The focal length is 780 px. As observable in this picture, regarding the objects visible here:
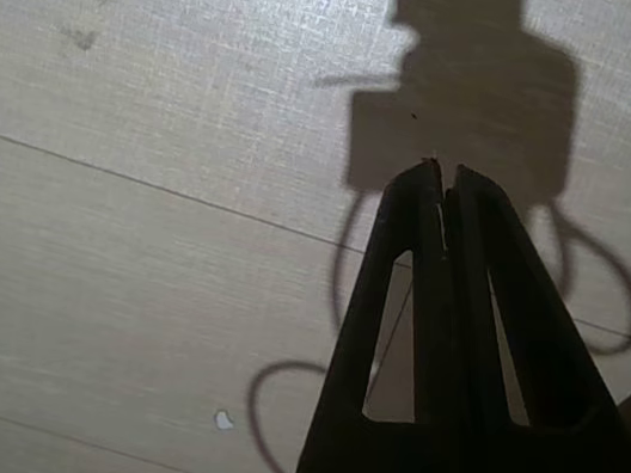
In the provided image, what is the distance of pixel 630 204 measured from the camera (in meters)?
0.461

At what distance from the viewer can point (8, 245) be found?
51.2cm

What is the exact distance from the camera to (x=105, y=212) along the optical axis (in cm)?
49.7

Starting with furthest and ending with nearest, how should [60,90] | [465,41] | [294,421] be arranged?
[294,421] → [60,90] → [465,41]

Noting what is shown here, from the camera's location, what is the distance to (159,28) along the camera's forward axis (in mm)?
453

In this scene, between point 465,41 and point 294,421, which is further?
point 294,421

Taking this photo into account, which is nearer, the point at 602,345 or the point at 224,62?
the point at 224,62

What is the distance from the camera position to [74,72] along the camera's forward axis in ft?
1.534

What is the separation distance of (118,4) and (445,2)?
7.31 inches

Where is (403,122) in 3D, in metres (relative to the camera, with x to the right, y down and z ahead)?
(0.053, -0.068, 0.458)

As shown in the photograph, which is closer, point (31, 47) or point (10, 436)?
point (31, 47)

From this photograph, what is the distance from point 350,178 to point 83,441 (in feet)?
0.892

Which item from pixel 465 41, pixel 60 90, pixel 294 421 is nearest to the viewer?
pixel 465 41

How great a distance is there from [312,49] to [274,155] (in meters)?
0.068

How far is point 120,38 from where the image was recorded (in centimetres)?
45.8

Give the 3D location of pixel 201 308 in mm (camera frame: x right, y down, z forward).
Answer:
(-73, 46, 514)

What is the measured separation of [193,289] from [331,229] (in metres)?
0.100

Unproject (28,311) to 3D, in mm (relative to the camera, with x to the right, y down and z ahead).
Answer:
(-188, 49, 528)

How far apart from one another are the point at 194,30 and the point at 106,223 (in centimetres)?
13.5

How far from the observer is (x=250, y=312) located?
51.2 centimetres

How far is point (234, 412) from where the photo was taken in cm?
54.1

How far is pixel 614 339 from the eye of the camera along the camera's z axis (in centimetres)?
49.3

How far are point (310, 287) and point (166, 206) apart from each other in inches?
4.06
